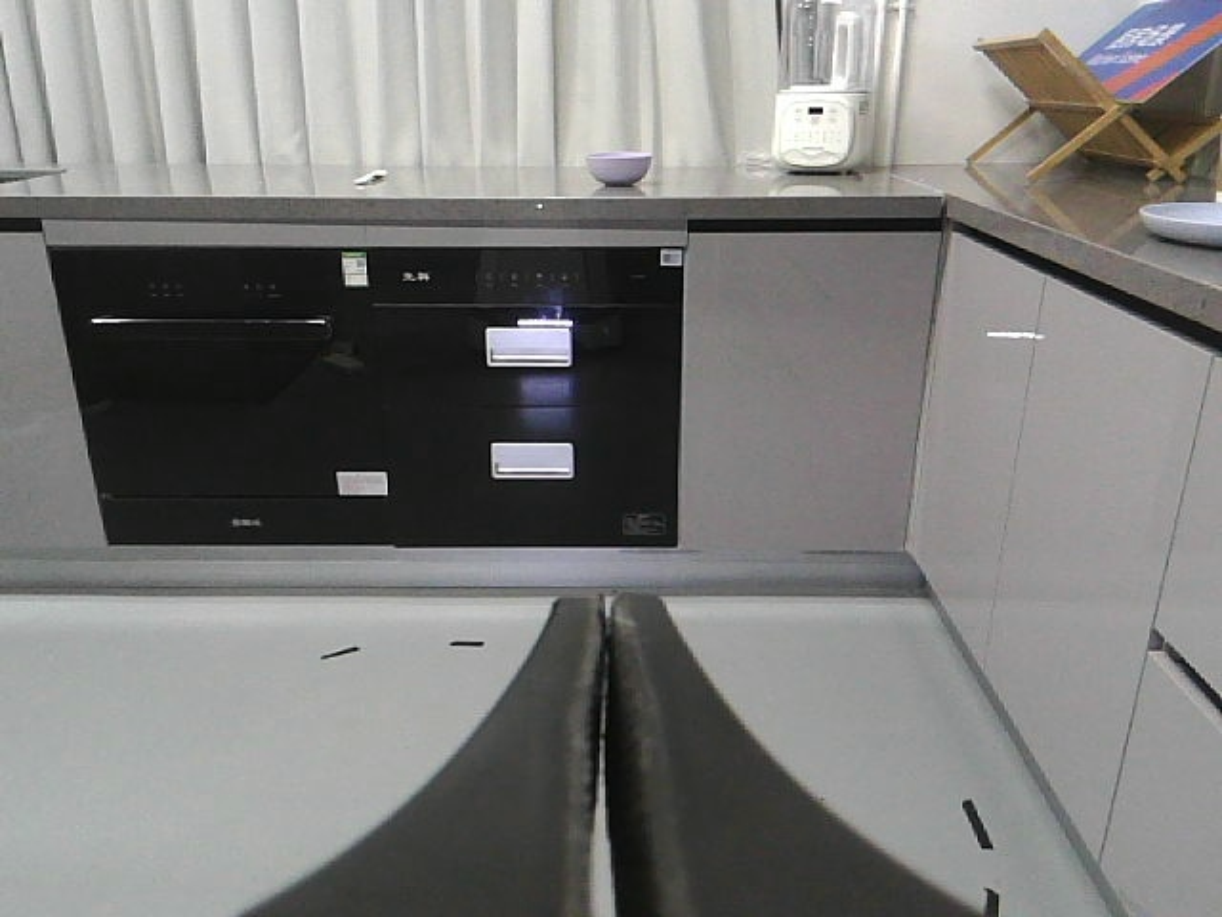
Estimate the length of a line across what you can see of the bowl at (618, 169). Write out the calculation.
Real span ≈ 11.7 cm
Edge pixels: (589, 169), (650, 169)
Span in the image = 650 − 589 = 61 px
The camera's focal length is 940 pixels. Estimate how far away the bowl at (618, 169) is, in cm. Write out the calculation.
Depth = focal length × real span / span in the image = 940 × 11.7 / 61 = 180.3 cm
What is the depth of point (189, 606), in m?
1.953
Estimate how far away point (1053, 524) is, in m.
1.262
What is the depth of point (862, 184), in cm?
183.4
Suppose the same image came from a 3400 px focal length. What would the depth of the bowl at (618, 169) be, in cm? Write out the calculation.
Depth = focal length × real span / span in the image = 3400 × 11.7 / 61 = 652.1 cm
